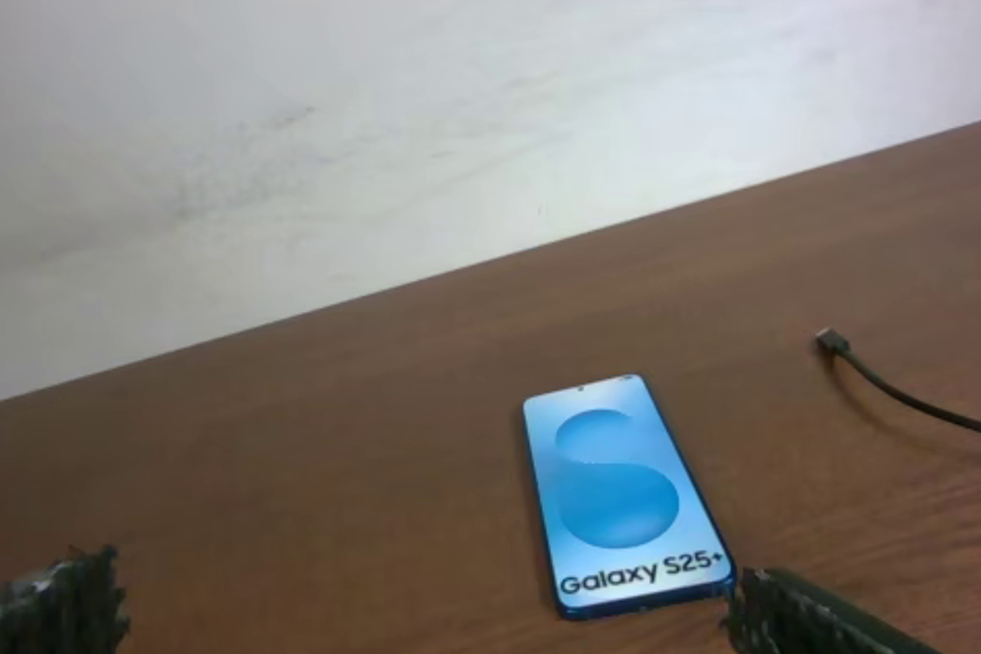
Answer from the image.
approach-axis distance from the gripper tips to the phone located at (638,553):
15.4 cm.
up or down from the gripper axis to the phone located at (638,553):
Down.
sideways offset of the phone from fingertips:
Right 8.7 cm.
